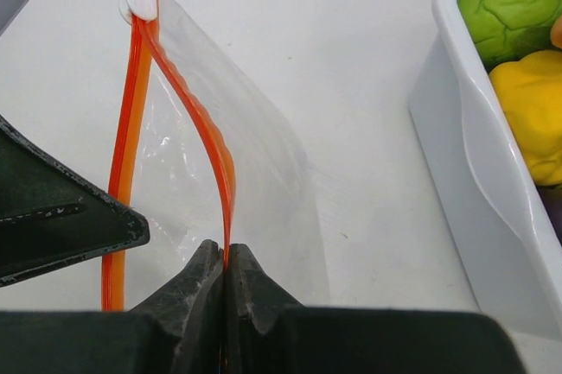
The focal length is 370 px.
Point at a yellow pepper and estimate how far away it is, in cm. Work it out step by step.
Location: (547, 84)
Endpoints: (545, 51), (545, 185)
Apparent span = 185 - 51 = 134 px
Actual span ~ 9.2 cm
Distance = focal length * actual span / apparent span = 370 * 9.2 / 134 = 25.4 cm
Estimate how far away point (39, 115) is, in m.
0.449
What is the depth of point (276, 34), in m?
0.454
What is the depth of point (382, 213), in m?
0.380
